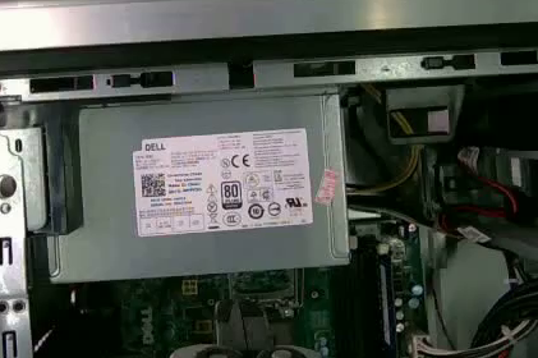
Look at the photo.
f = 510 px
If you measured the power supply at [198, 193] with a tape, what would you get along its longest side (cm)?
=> About 11.6 cm.
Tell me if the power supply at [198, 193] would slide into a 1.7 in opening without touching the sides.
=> No
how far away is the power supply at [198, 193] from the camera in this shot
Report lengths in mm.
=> Looks like 224 mm.
